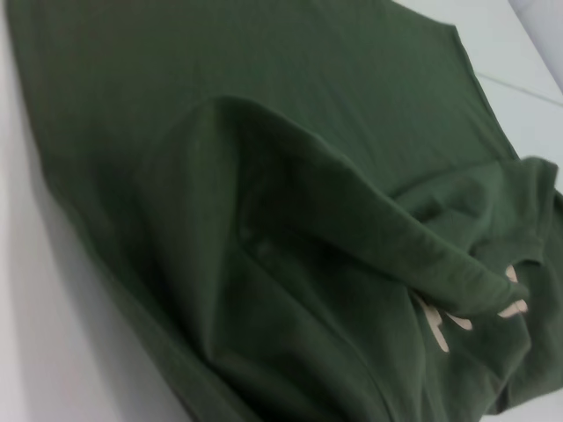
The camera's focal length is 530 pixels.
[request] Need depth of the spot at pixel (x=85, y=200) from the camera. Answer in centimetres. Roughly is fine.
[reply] 23
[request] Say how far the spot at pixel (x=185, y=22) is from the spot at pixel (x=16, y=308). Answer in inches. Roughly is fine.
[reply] 8
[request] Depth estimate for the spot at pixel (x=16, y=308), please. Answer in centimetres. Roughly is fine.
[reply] 20
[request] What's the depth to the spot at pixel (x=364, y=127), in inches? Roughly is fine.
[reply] 16
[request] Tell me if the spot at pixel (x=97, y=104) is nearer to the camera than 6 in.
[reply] nope
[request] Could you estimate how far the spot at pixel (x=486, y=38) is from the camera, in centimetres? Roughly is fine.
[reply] 73
